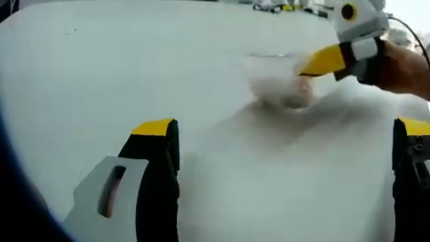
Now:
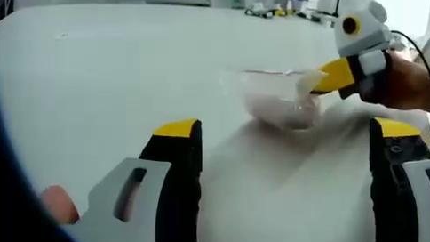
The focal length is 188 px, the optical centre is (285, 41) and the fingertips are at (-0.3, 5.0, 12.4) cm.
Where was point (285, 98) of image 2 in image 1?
[283, 80]
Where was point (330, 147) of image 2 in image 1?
[327, 128]
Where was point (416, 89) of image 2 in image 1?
[409, 74]
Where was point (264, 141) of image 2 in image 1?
[263, 120]
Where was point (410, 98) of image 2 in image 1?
[405, 83]
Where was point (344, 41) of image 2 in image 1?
[342, 27]
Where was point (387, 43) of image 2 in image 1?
[383, 31]
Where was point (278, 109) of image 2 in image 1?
[277, 90]
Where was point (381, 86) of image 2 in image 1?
[374, 71]
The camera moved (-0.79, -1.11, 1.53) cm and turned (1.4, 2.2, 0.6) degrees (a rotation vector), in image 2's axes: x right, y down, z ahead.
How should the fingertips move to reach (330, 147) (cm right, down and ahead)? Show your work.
Same point in image 1: (327, 128)
Lens distortion: too large to triangulate
Depth by eye ≈ 17.4 cm
Right of the camera ≈ 4.7 cm
Down from the camera ≈ 11.3 cm
Offset = (right, down, depth) − fingertips = (4.7, 11.3, 17.4) − (-0.3, 5.0, 12.4) = (5.0, 6.3, 5.0) cm
Would closing now pinch that exact spot? no
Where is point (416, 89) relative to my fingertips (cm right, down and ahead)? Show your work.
Same point in image 1: (409, 74)
Lens distortion: too large to triangulate
Depth by eye ≈ 21.8 cm
Right of the camera ≈ 18.9 cm
Down from the camera ≈ 6.9 cm
Offset = (right, down, depth) − fingertips = (18.9, 6.9, 21.8) − (-0.3, 5.0, 12.4) = (19.2, 1.9, 9.4) cm
Would closing now pinch that exact spot? no
